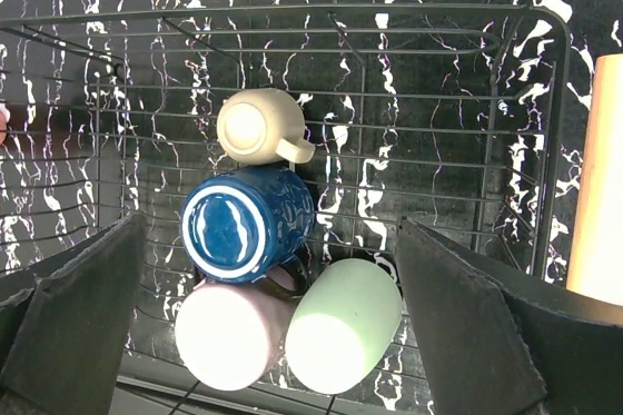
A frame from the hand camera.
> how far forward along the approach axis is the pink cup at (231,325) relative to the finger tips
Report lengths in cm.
4.1 centimetres from the fingertips.
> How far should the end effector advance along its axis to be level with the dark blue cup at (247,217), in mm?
About 97 millimetres, forward only.
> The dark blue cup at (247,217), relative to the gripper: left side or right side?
Left, that's it.
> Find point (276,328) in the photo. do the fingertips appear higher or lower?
The fingertips are higher in the photo.
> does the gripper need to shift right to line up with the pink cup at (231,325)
No.
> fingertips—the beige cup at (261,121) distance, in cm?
The beige cup at (261,121) is 19.8 centimetres away.
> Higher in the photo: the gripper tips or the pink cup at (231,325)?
The gripper tips are higher in the photo.
